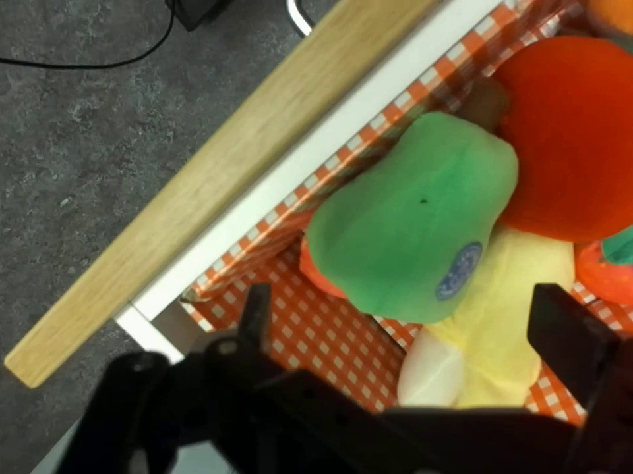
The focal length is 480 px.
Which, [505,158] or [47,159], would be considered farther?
[47,159]

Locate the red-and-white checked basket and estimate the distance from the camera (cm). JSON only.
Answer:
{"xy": [333, 335], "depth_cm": 25.9}

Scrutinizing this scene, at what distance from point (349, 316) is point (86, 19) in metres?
1.041

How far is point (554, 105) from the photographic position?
0.173 m

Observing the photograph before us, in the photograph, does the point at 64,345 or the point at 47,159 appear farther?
the point at 47,159

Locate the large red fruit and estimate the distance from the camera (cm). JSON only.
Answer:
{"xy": [594, 137], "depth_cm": 17.2}

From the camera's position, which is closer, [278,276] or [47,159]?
[278,276]

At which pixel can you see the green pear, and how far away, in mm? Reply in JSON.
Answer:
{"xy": [409, 217], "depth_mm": 167}

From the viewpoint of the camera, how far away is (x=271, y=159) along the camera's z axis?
0.504 ft

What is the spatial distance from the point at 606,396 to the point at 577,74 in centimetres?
12.3

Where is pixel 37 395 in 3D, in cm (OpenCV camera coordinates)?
(-86.0, 49.2, 147.2)

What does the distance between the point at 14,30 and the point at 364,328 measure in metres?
1.177

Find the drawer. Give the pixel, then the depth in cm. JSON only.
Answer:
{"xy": [214, 178], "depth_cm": 15.3}

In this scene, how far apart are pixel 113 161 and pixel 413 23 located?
1130 mm

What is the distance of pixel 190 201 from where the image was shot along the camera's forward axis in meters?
0.158

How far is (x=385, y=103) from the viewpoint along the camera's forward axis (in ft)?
0.536

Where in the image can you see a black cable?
[59,66]

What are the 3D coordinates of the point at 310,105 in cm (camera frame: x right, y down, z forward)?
(-0.2, -3.8, 14.1)

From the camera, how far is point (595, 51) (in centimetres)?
17.2

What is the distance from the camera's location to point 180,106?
3.442 ft

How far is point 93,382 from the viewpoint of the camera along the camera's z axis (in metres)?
1.406

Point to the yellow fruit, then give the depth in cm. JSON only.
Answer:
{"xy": [502, 335], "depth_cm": 22.6}

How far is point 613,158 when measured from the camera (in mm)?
173
